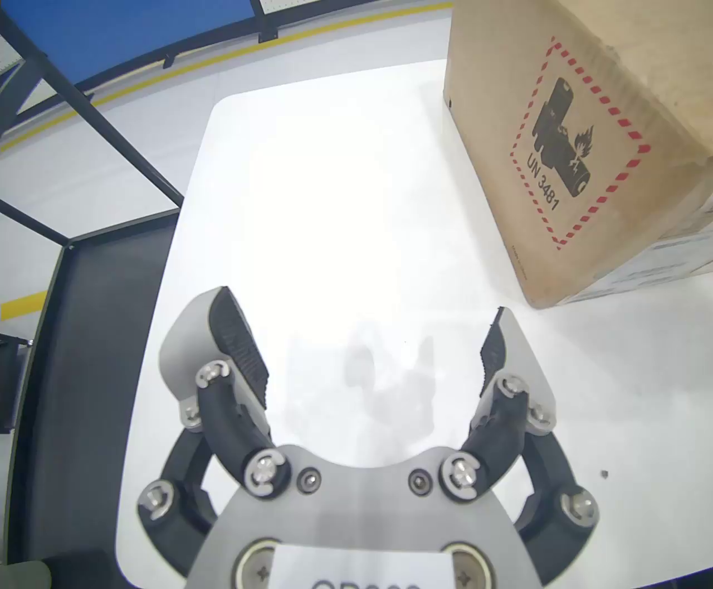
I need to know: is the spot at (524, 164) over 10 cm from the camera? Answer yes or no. yes
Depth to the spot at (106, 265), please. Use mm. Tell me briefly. From the viewpoint of this photo, the spot at (106, 265) is 599 mm away.
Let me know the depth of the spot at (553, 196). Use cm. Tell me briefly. The distance between the lens and the spot at (553, 196) is 17 cm.
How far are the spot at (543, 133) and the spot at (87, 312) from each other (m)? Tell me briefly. distance from the spot at (543, 133) to the spot at (87, 312) is roughly 0.85 m
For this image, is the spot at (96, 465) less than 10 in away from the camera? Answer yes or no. no
